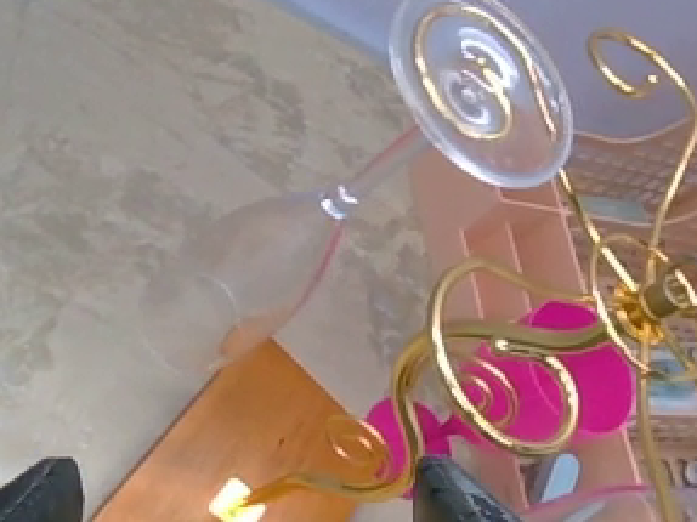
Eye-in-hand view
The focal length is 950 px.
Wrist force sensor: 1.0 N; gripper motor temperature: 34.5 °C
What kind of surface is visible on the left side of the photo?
It is a pale beige surface with a mottled, stone-like pattern of darker patches.

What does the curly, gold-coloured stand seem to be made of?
Shiny metal

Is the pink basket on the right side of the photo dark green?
No, the basket on the right is a pale pink or peach colour.

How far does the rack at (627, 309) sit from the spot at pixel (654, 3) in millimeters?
547 mm.

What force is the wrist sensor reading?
The wrist force sensor is reading 1.0 N.

